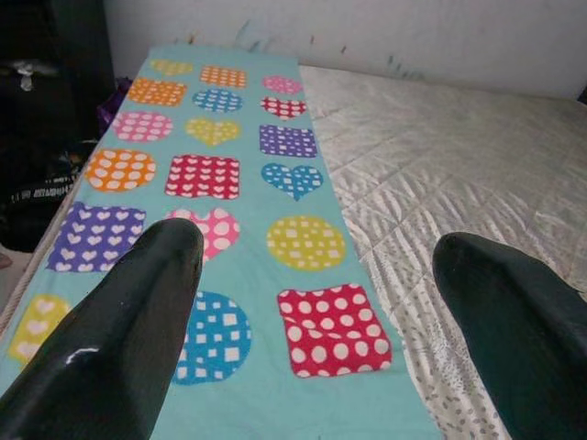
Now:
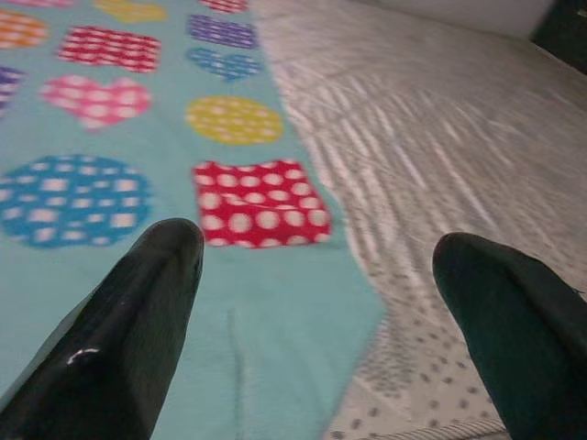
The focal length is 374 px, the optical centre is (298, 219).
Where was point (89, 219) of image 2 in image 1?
[209, 354]
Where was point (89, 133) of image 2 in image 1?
hidden
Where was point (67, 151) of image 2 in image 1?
hidden
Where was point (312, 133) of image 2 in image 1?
[370, 248]
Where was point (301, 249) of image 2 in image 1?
[368, 376]
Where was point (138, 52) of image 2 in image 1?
[223, 177]
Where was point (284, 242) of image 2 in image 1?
[355, 370]
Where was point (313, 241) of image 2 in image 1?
[378, 369]
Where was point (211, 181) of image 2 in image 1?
[293, 310]
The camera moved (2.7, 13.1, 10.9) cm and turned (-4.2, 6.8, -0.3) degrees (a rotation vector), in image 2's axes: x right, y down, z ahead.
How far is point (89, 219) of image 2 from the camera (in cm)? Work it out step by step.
Match in image 1: (209, 354)
Lens distortion: small
With the camera's turn undone = (209, 354) rotated by (4.2, -6.8, 0.3) degrees = (163, 327)
Parallax in y = 327 - 219 = 108 px
Pixels from centre = 327 - 219 = 108 px
Depth = (focal length · move down - pixels from centre · move ahead) / parallax = (374 · 13.1 - 108 · 10.9) / 108 = (4899.4 - 1177.2) / 108 = 3722.2 / 108 = 34.5 cm
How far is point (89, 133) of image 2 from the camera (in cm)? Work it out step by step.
Match in image 1: hidden, so can't triangulate
Depth ≈ 42.5 cm
